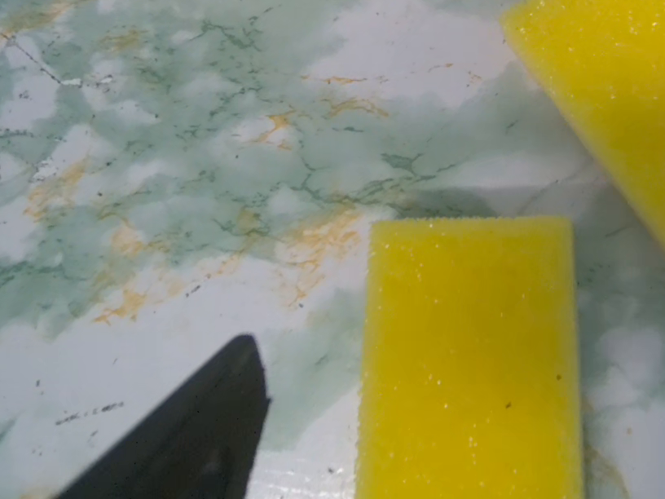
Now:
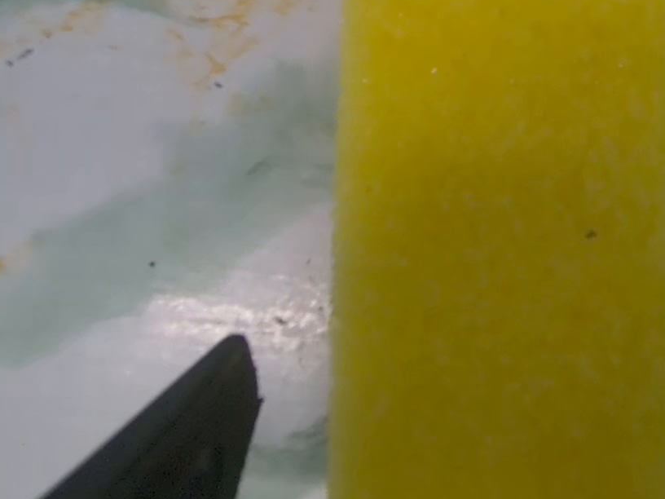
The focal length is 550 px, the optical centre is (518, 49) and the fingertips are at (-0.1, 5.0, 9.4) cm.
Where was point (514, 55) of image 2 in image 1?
[463, 288]
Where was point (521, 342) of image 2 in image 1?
[468, 481]
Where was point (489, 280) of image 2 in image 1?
[448, 437]
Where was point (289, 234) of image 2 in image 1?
[337, 406]
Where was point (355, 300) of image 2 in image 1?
[369, 450]
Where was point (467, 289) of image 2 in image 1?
[435, 443]
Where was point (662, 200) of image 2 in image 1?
[552, 383]
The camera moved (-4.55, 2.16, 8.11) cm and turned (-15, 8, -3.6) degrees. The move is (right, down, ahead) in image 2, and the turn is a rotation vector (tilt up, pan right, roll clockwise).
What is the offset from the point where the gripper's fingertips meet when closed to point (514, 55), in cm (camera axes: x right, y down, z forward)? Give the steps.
In image 1: (463, 288)
Lens distortion: small
With the camera's turn undone = (463, 288) rotated by (15, -8, 3.6) degrees = (381, 129)
Parallax in x = 381 - 514 = -133 px
Pixels from centre = 381 - 518 = -137 px
Depth = (focal length × move right - pixels from centre × move ahead) / parallax = (550 × (-4.55) - (-137) × 8.11) / (-133) = (-2502.5 - (-1111.07)) / (-133) = -1391.43 / (-133) = 10.5 cm
Right of the camera = (x - centre x) × depth / focal length = (514 - 518) × 10.5 / 550 = -0.1 cm
Down from the camera = (y - centre y) × depth / focal length = (55 - 49) × 10.5 / 550 = 0.1 cm
Offset = (right, down, depth) - fingertips = (-0.1, 0.1, 10.5) - (-0.1, 5.0, 9.4) = (0.0, -4.9, 1.1) cm
Would closing now pinch that exact spot? no
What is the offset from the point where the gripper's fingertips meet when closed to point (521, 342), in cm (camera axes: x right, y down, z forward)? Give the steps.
In image 1: (468, 481)
Lens distortion: small
With the camera's turn undone = (468, 481) rotated by (15, -8, 3.6) degrees = (382, 285)
Parallax in x = 382 - 521 = -139 px
Pixels from centre = 382 - 518 = -136 px
Depth = (focal length × move right - pixels from centre × move ahead) / parallax = (550 × (-4.55) - (-136) × 8.11) / (-139) = (-2502.5 - (-1102.96)) / (-139) = -1399.54 / (-139) = 10.1 cm
Right of the camera ≈ 0.1 cm
Down from the camera ≈ 5.1 cm
Offset = (right, down, depth) - fingertips = (0.1, 5.1, 10.1) - (-0.1, 5.0, 9.4) = (0.2, 0.1, 0.7) cm
Would closing now pinch that exact spot? maybe
